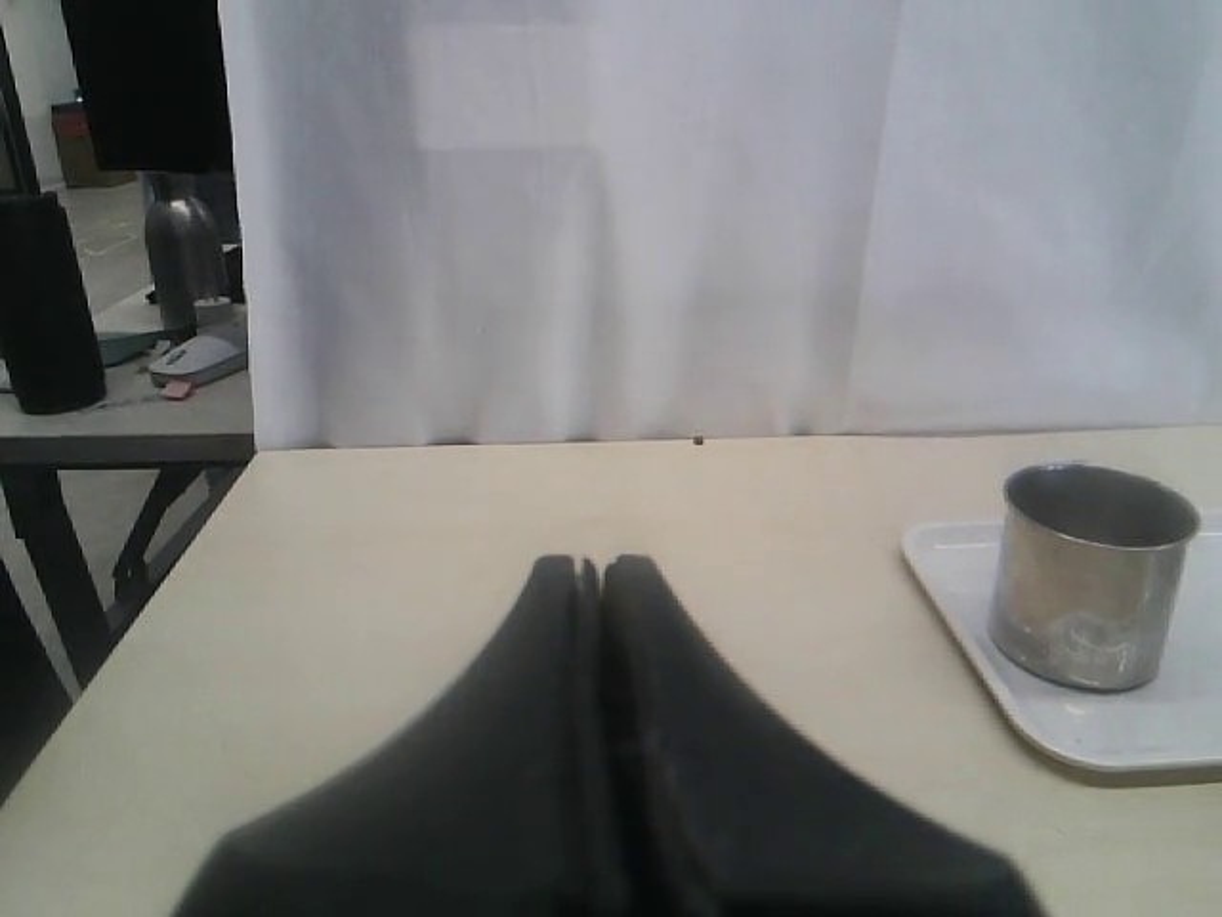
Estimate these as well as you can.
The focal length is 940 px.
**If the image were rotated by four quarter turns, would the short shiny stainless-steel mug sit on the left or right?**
right

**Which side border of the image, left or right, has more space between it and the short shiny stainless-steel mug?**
left

